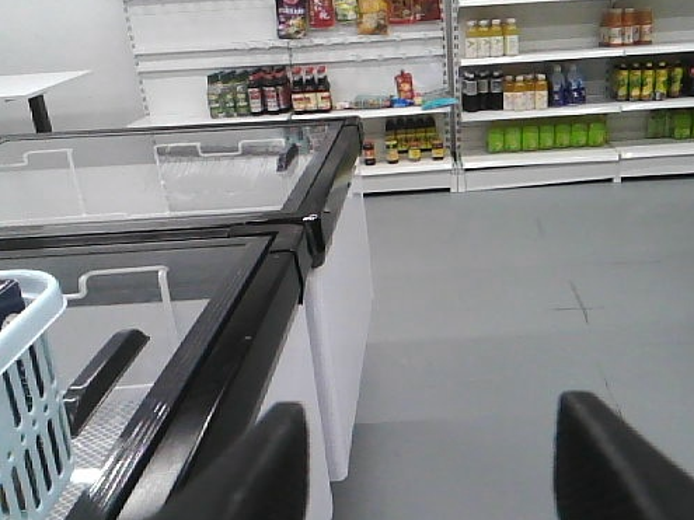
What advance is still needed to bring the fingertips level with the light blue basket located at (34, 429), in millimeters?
275

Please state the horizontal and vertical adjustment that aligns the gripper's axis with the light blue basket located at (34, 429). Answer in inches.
9.7 left, 7.2 down

